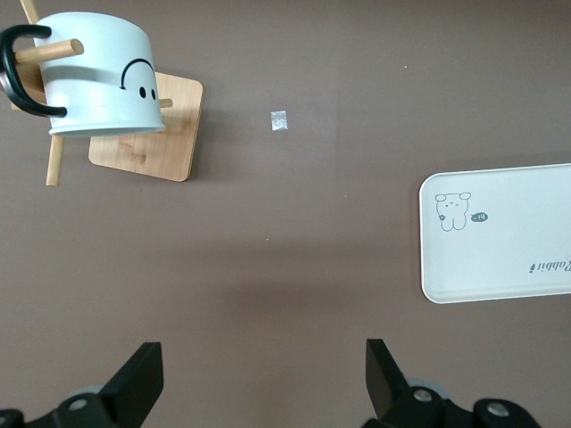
**Question:** Depth of the surface at (294,250) from the viewer? I need it in centimetres. Tell me briefly.
**Answer:** I'd say 58.0 cm.

**Question:** i need the depth for the surface at (557,279)
I need it in centimetres. Tell me briefly.
**Answer:** It's 58.8 cm away.

**Question:** Let me know the depth of the surface at (552,92). I need it in centimetres. Tell me briefly.
**Answer:** It's 55.2 cm away.

**Question:** Compute the depth of the surface at (510,277) in camera coordinates. I need it in centimetres. Tell me briefly.
**Answer:** 58.8 cm or so.

**Question:** Estimate the distance between the camera and the surface at (243,323). I need it in centimetres. Tell me briefly.
**Answer:** I'd say 59.5 cm.

**Question:** What depth would a depth sensor at the camera report for the surface at (476,77)? I need it in centimetres. Tell me briefly.
**Answer:** 54.9 cm.

**Question:** Tell me the distance from the camera to the surface at (211,270). I need it in centimetres. Tell me briefly.
**Answer:** It's roughly 58.3 cm from the lens.

